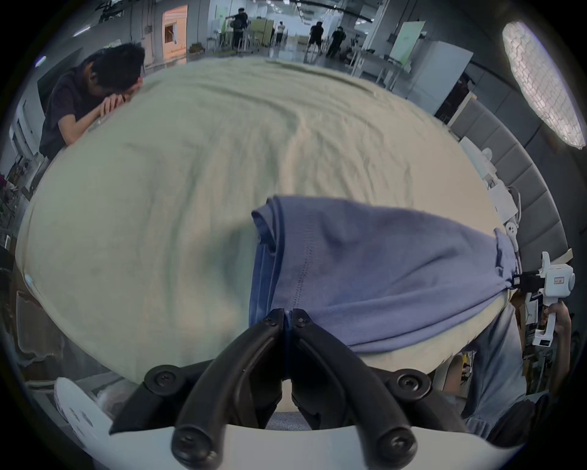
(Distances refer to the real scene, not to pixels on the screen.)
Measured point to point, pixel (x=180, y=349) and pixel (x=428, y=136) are 75.7 centimetres apart.
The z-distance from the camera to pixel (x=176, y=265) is 11.8 centimetres.
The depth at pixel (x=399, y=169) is 23.9 centimetres.
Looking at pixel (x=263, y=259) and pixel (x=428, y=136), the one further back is pixel (x=428, y=136).
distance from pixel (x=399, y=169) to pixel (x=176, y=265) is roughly 32.2 centimetres
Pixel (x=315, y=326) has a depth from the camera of 8.0 centimetres.
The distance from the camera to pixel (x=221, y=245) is 13.3 centimetres.
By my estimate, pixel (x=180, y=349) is 9.1 centimetres from the camera.
